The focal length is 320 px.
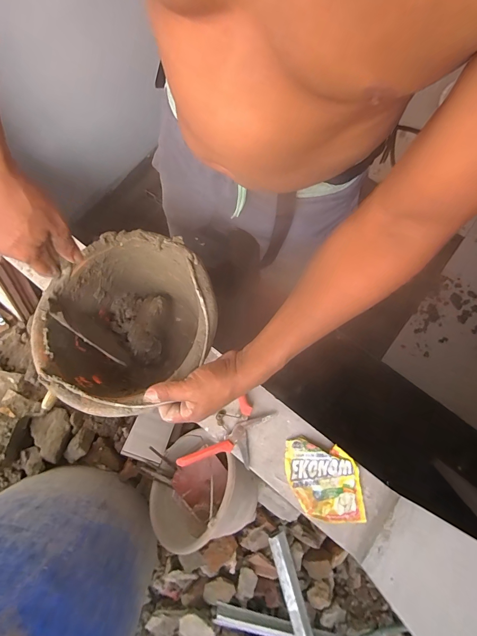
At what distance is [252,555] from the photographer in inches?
38.73

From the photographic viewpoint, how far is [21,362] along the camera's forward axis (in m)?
0.992

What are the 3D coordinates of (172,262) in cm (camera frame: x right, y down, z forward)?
(-9.8, -8.2, 47.3)

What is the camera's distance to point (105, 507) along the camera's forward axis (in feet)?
2.470

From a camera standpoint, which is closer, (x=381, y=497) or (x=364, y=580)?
(x=381, y=497)

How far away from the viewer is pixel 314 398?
1173 millimetres

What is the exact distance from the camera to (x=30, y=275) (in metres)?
0.625

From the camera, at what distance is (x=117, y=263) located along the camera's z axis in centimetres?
50.0

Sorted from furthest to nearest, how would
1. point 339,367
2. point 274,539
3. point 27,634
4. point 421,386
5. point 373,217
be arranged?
point 339,367, point 421,386, point 274,539, point 27,634, point 373,217

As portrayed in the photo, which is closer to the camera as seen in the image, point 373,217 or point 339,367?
point 373,217

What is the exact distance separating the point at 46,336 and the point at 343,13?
1.473 ft

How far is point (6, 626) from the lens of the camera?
0.401 m

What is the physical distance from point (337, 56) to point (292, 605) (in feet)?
4.019

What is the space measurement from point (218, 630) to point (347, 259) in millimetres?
1228

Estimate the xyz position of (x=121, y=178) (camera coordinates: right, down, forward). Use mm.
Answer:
(-409, -485, 1113)

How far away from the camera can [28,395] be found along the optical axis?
938 millimetres

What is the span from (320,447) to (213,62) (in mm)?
530

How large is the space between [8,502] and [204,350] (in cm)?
59.9

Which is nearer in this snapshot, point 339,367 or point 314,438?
point 314,438

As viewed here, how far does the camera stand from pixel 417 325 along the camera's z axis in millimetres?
1104

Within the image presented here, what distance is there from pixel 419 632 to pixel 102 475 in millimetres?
783

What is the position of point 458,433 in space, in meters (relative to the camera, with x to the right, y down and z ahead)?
(0.755, 0.395, 1.095)

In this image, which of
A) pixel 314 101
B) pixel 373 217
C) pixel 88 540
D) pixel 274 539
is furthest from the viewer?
pixel 274 539
